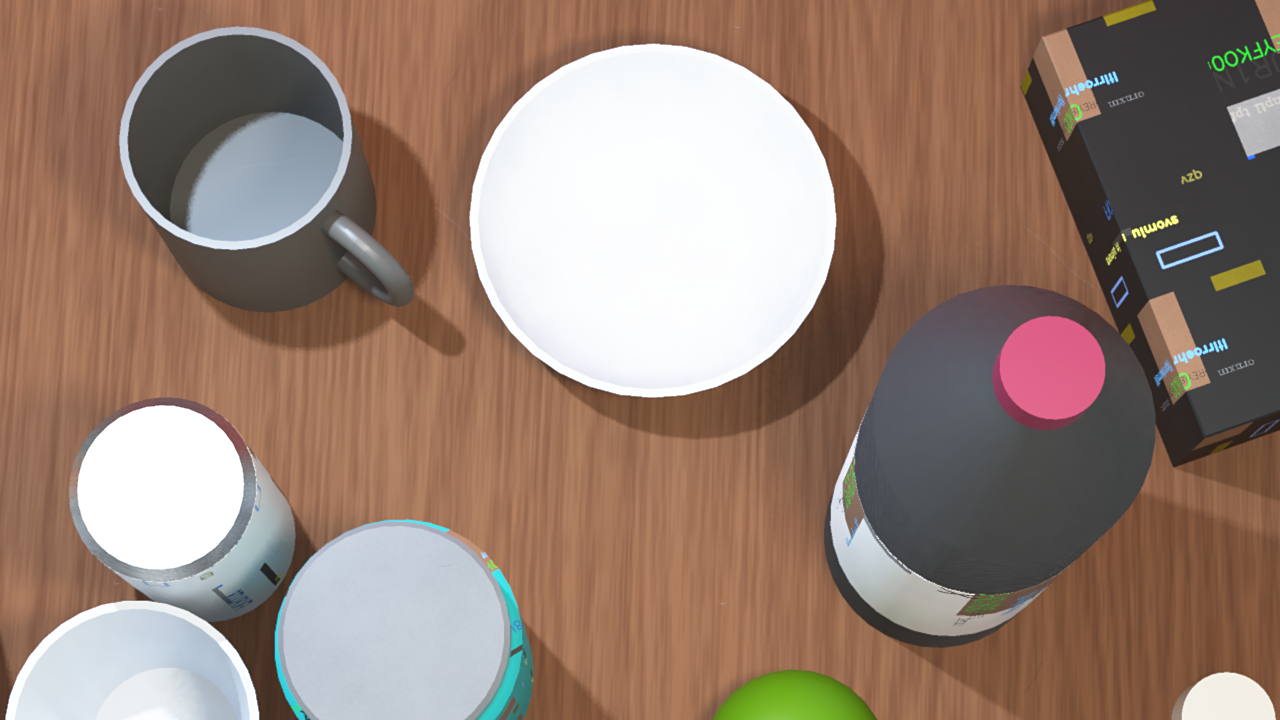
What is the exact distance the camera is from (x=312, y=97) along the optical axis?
1.074 m

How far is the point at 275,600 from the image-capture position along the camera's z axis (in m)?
1.072

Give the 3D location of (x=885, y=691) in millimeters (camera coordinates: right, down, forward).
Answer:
(96, 129, 1065)

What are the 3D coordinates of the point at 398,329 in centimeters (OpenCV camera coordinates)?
(-9.7, -1.2, 109.6)

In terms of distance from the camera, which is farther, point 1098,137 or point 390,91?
point 390,91

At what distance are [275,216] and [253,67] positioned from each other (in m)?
0.072

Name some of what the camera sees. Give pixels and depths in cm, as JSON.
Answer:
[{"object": "mug", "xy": [255, 172], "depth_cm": 110.6}, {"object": "bottle", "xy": [986, 463], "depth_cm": 81.1}]

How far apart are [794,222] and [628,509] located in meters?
0.132

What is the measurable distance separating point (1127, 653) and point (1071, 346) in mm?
323

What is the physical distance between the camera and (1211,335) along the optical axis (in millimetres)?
1031

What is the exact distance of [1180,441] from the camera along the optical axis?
3.475 feet

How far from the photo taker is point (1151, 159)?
3.433 ft

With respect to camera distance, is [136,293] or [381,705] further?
[136,293]

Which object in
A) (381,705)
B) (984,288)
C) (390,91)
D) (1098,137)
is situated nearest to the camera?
(984,288)

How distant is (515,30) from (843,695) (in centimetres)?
31.0

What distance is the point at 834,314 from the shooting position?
109.8 centimetres

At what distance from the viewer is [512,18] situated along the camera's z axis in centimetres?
112.5

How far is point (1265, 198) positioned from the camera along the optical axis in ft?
3.422
